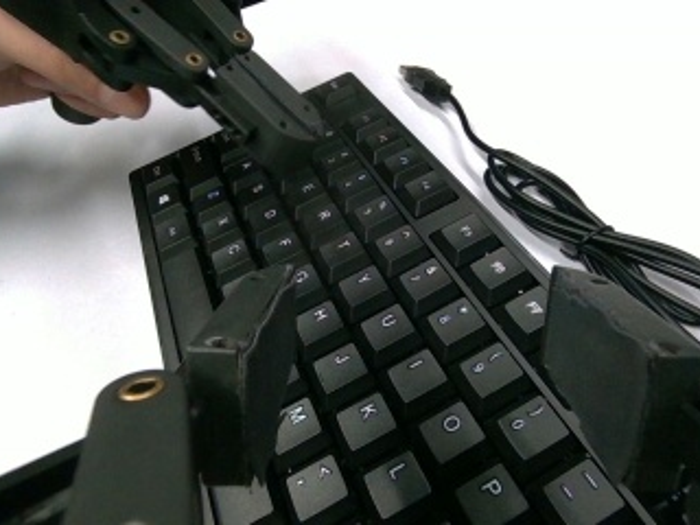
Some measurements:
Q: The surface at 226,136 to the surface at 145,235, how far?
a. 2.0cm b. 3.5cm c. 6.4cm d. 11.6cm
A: c.
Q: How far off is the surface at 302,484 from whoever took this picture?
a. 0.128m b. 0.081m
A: a.
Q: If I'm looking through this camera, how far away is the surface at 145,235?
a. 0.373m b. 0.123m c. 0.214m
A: c.
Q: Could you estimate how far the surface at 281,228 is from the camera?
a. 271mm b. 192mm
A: b.
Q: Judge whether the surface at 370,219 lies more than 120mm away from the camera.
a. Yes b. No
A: a.
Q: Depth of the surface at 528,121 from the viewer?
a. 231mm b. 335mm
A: a.
